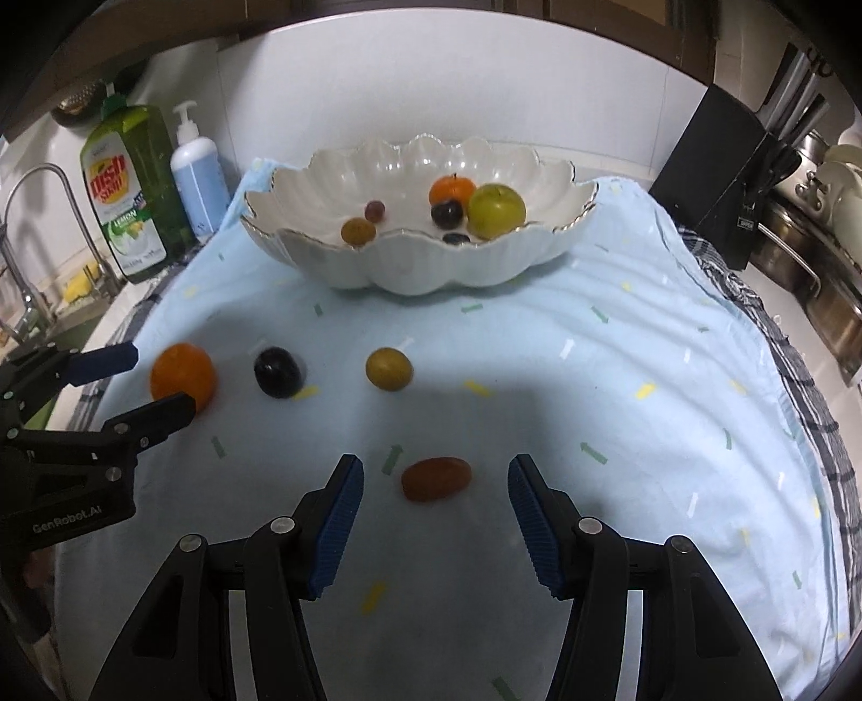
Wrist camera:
(1) Of the green fruit at pixel (495,207) and the small reddish-brown oblong fruit at pixel (435,478), is the small reddish-brown oblong fruit at pixel (435,478) the one that isn't nearer the camera?
Solution: No
(2) If this photo were printed across a two-page spread, which page would the scalloped white bowl at pixel (294,220) be on, right or left?
Solution: Left
(3) Treating the image as a 2D array with row 0 at the bottom, is the green fruit at pixel (495,207) in a higher-numbered row than the small reddish-brown oblong fruit at pixel (435,478)?
Solution: Yes
